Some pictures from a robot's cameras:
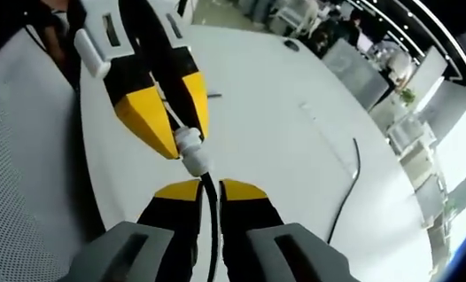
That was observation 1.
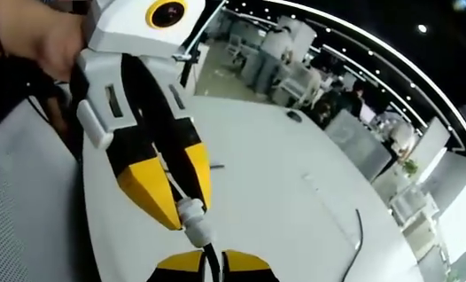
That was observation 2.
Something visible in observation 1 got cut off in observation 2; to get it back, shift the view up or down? Down.
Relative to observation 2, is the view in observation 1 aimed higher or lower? Lower.
